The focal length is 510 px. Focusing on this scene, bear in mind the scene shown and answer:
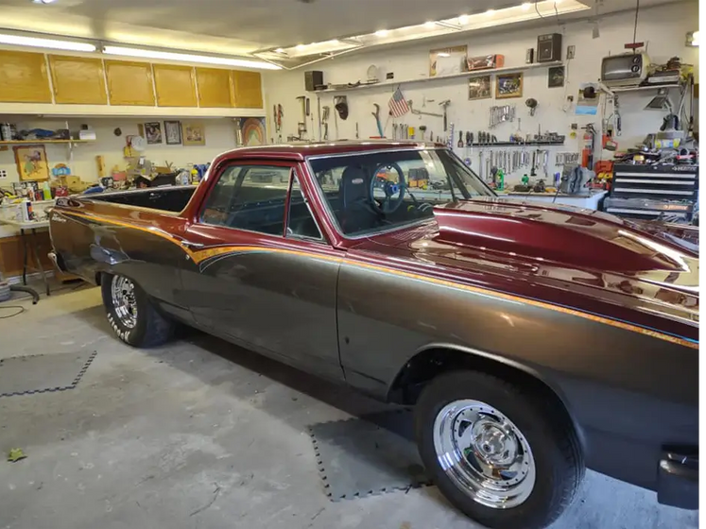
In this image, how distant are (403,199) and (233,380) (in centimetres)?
174

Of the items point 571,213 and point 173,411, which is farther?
point 173,411

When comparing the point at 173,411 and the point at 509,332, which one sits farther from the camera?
the point at 173,411

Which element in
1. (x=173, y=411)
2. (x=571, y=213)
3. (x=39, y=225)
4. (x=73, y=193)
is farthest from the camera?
(x=73, y=193)

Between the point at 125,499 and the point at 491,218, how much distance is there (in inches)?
87.1

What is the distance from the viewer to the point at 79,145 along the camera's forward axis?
707cm

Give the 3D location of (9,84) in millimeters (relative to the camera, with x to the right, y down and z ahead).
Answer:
(-4093, -2148, 5974)

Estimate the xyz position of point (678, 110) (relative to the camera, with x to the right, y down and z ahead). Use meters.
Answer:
(3.34, -1.58, 5.24)

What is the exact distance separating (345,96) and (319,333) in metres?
6.14

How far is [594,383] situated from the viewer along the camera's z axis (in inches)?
66.9

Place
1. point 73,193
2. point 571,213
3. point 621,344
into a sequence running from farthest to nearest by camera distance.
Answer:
point 73,193 > point 571,213 > point 621,344

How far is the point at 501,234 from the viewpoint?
237 centimetres

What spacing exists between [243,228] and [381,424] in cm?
141

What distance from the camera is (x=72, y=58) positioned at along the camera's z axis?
21.3 ft

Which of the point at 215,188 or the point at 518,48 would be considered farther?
the point at 518,48

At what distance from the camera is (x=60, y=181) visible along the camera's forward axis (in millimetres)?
6823

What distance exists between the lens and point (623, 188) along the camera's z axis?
519cm

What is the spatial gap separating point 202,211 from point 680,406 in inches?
106

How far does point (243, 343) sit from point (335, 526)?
4.12ft

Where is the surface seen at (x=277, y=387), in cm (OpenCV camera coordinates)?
(-51, 83, 341)

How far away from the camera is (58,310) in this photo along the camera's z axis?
521cm

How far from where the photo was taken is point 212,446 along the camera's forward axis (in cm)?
280

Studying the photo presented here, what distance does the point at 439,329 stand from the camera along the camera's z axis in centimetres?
203
